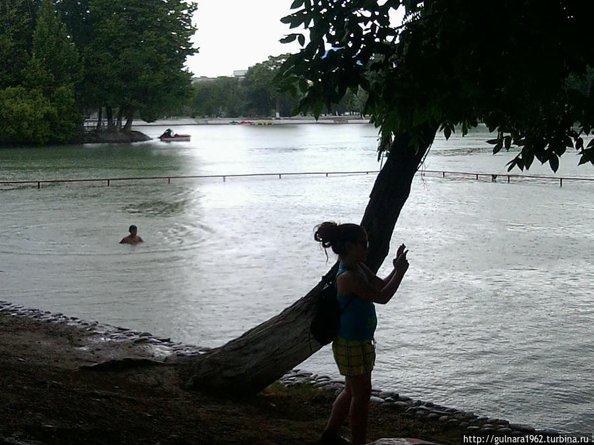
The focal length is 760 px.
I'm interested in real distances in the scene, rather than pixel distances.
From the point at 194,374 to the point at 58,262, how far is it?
9571mm

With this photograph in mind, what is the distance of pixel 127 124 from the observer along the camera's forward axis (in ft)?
252

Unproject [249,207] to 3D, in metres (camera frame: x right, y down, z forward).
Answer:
(-1.60, -0.48, 25.23)

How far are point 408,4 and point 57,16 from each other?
6933cm

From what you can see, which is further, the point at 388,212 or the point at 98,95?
the point at 98,95

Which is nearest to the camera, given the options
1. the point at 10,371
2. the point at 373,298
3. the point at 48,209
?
the point at 373,298

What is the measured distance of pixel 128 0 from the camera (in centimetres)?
6831

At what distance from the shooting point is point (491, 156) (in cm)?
5138

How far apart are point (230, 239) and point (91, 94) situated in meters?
56.4

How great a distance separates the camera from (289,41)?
509cm

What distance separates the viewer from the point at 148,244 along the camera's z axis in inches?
694

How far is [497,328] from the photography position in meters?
10.6

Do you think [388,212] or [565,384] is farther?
[565,384]

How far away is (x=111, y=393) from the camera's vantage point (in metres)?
5.87

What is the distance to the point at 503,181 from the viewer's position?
33156 mm

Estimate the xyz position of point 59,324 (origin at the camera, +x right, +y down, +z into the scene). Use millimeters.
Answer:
(-3222, 1376, 10234)

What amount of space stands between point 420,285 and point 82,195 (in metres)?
19.0

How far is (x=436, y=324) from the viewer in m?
10.9

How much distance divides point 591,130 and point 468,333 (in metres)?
5.03

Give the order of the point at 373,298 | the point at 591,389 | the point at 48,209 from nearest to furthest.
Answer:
the point at 373,298
the point at 591,389
the point at 48,209

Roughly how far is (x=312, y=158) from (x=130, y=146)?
856 inches

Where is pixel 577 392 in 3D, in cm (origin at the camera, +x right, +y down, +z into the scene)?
(297, 180, 798)

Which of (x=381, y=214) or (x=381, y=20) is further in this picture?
(x=381, y=214)
